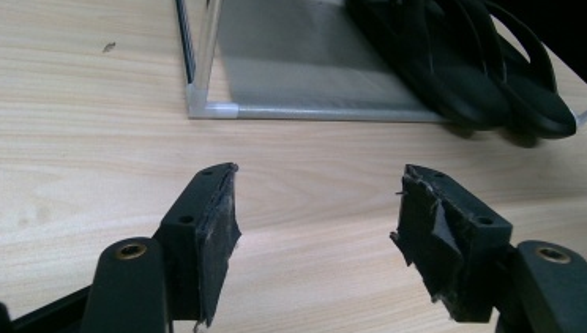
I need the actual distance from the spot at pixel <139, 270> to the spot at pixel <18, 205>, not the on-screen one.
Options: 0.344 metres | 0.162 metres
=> 0.162 metres
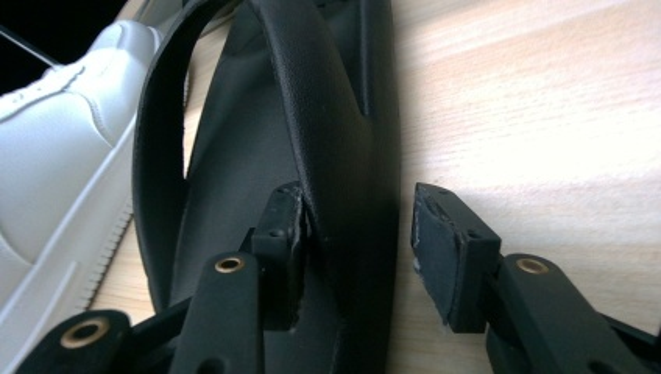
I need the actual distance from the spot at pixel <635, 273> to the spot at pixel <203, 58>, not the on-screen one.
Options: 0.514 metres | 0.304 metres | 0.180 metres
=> 0.304 metres
